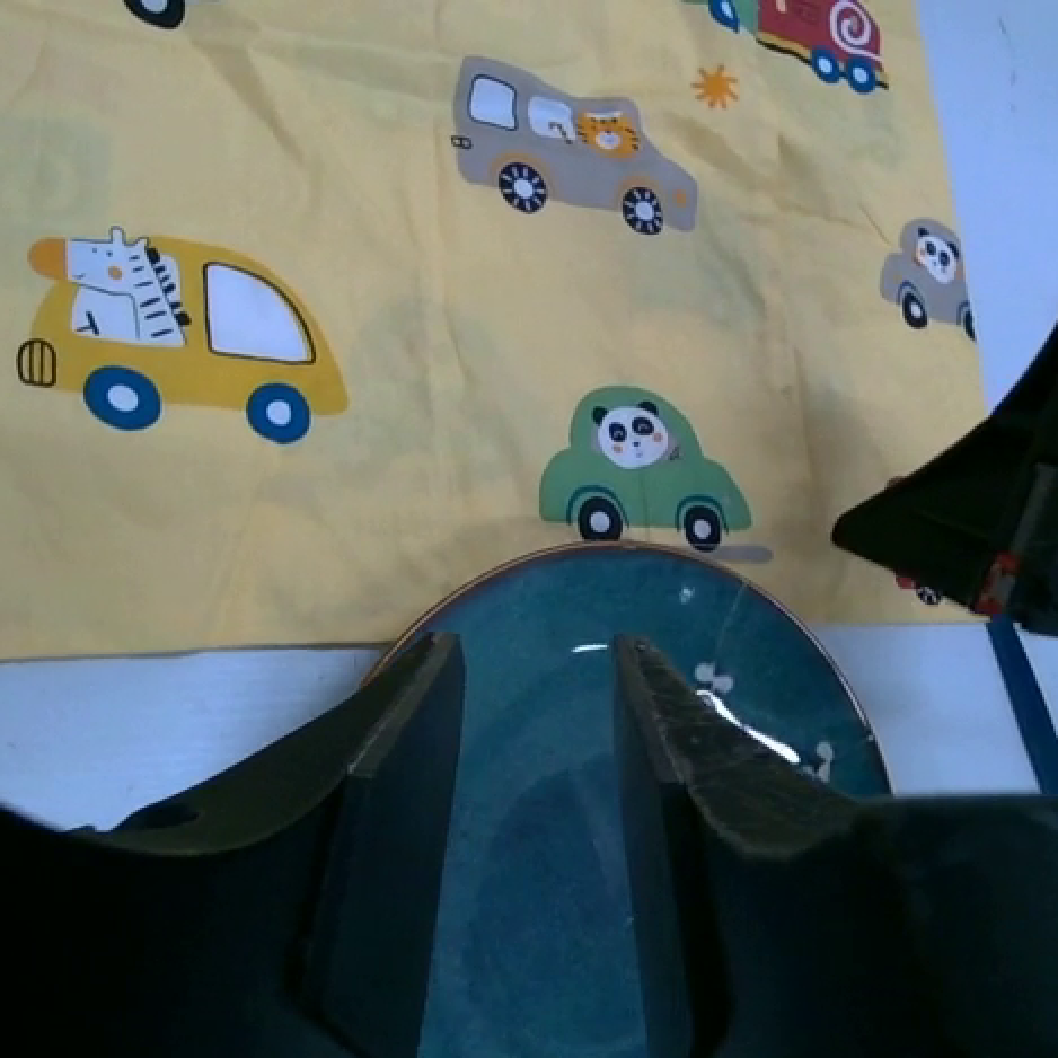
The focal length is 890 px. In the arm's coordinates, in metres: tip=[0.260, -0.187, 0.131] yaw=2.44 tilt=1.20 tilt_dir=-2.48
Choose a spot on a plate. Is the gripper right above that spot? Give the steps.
Plate: at (538, 971)
Spot straight below the gripper: (343, 705)
Gap right in the picture ≈ 0.063 m
Gap up in the picture ≈ -0.076 m
Picture right, in the arm's axes = (cos(yaw), sin(yaw)) = (cos(2.44), sin(2.44)) = (-0.764, 0.645)
Picture up, in the arm's axes = (-sin(yaw), cos(yaw)) = (-0.645, -0.764)
Move = gap right × picture right + gap up × picture up = 0.063 × (-0.764, 0.645) + (-0.076) × (-0.645, -0.764) = (0.001, 0.099) m
Target = tip + move = (0.260, -0.187) + (0.001, 0.099) = (0.261, -0.088) m
Length of the move = √(0.001² + 0.099²) = 0.099 m
Lined up (within 0.02 m)? 0.099 ≥ 0.02, so no
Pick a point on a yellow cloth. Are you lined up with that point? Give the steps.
Yellow cloth: at (260, 140)
Spot straight below the gripper: (343, 705)
Gap right in the picture ≈ -0.039 m
Gap up in the picture ≈ 0.171 m
Picture right, in the arm's axes = (cos(yaw), sin(yaw)) = (cos(2.44), sin(2.44)) = (-0.764, 0.645)
Picture up, in the arm's axes = (-sin(yaw), cos(yaw)) = (-0.645, -0.764)
Move = gap right × picture right + gap up × picture up = -0.039 × (-0.764, 0.645) + 0.171 × (-0.645, -0.764) = (-0.080, -0.156) m
Target = tip + move = (0.260, -0.187) + (-0.080, -0.156) = (0.180, -0.343) m
Length of the move = √((-0.080)² + (-0.156)²) = 0.175 m
Lined up (within 0.02 m)? 0.175 ≥ 0.02, so no
